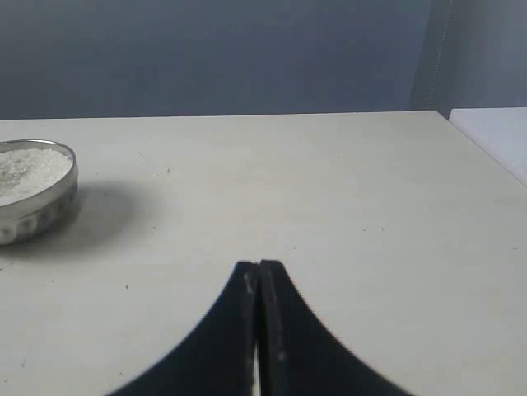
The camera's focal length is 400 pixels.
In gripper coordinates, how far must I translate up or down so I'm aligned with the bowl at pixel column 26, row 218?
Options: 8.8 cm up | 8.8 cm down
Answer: 8.8 cm down
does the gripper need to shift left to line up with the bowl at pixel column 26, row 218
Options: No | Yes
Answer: Yes
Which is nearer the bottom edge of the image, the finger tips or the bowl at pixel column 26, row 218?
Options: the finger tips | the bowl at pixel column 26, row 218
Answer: the finger tips
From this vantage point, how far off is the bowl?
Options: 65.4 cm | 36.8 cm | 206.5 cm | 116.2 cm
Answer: 36.8 cm
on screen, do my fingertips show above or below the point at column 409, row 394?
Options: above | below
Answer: above
